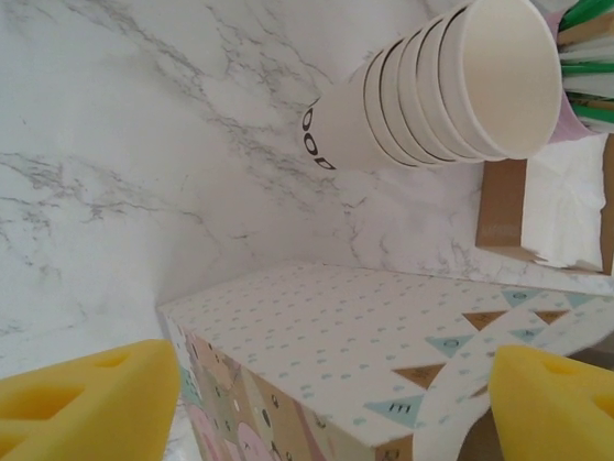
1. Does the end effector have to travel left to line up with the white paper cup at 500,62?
No.
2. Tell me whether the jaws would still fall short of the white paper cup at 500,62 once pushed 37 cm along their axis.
No.
